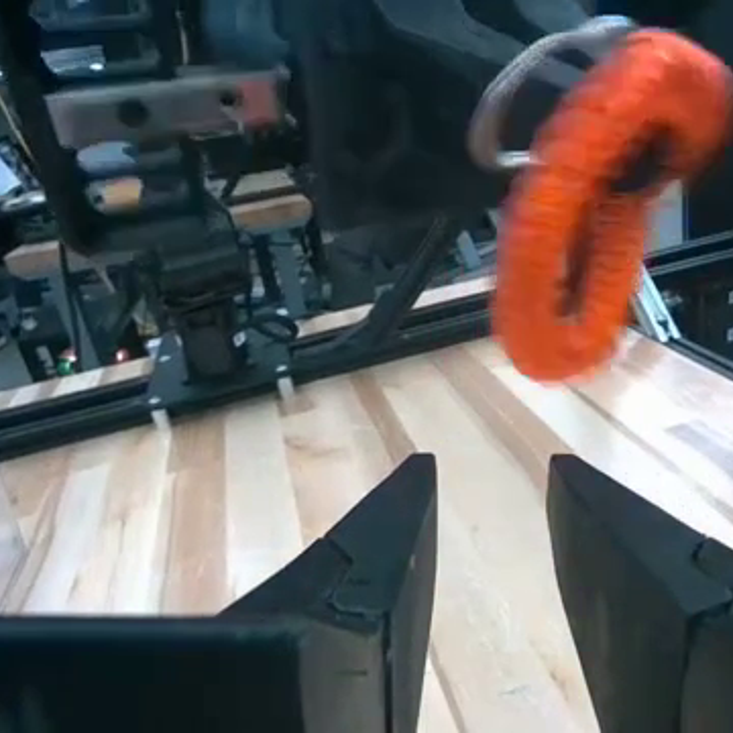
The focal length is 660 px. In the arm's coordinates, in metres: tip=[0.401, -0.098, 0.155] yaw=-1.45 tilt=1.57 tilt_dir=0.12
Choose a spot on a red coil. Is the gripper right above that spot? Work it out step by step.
Red coil: pixel (607, 204)
Where the gripper would land: below the picture
Offset right in the picture ≈ 0.025 m
Offset up in the picture ≈ 0.009 m
Picture right, in the arm's axes = (cos(yaw), sin(yaw)) = (cos(-1.45), sin(-1.45)) = (0.121, -0.993)
Picture up, in the arm's axes = (-sin(yaw), cos(yaw)) = (0.993, 0.121)
Move = offset right × picture right + offset up × picture up = 0.025 × (0.121, -0.993) + 0.009 × (0.993, 0.121) = (0.012, -0.024) m
New position = tip + move = (0.401, -0.098) + (0.012, -0.024) = (0.413, -0.122) m
Length of the move = √(0.012² + (-0.024)²) = 0.027 m
Lined up (within 0.02 m)? 0.027 ≥ 0.02, so no
